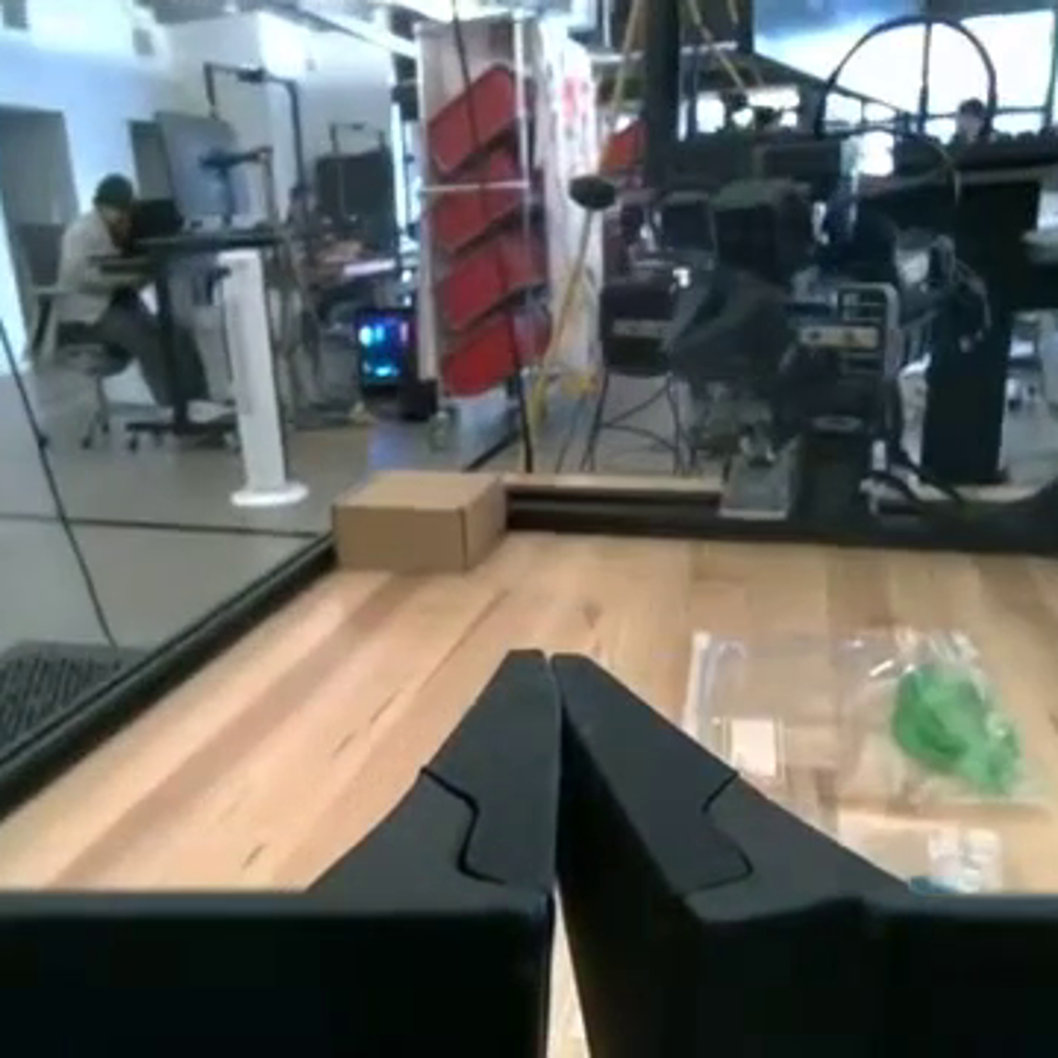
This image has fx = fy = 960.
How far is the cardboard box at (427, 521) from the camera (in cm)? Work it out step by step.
Actual size: about 13.4 cm
Edges: (333, 521), (504, 521)
Size in the image = 504 - 333 = 171 px
Depth = focal length * actual size / size in the image = 960 * 13.4 / 171 = 75.2 cm
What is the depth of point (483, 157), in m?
3.792
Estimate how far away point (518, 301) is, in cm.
392.8
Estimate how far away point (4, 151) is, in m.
4.908
